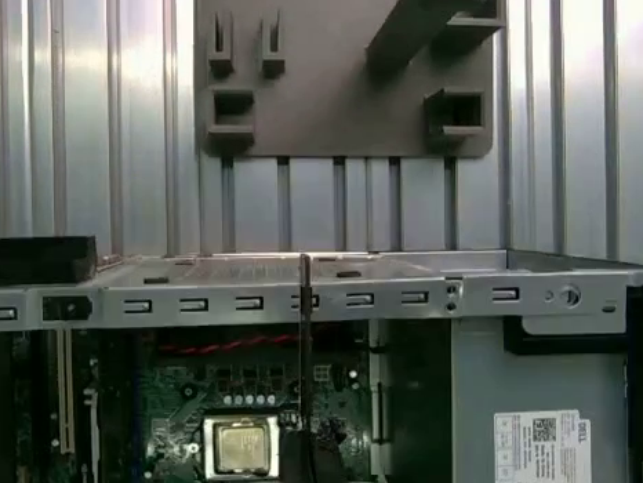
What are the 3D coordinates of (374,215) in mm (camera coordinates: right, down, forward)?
(37, -18, 393)

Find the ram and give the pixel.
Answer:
(305,347)

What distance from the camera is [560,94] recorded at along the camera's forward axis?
0.40 meters

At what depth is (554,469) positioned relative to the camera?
0.817ft

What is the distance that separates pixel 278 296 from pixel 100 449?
16.1 centimetres

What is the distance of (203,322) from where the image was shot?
215 mm

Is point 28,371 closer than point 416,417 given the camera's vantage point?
No

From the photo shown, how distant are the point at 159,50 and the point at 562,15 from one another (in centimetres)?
28.9

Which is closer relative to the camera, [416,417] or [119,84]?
[416,417]

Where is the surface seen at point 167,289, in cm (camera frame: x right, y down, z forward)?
(-6.1, 1.9, 21.2)

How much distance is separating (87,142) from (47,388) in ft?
0.56

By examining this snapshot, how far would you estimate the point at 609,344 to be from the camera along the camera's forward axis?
24.0 centimetres

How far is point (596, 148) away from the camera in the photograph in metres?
0.41

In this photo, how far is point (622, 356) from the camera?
0.818 ft

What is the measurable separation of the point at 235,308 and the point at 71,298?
2.56 inches

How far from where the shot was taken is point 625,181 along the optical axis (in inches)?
16.19

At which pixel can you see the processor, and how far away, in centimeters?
(244, 446), 37.1 centimeters

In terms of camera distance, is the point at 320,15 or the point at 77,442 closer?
the point at 77,442

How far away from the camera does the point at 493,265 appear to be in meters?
0.39
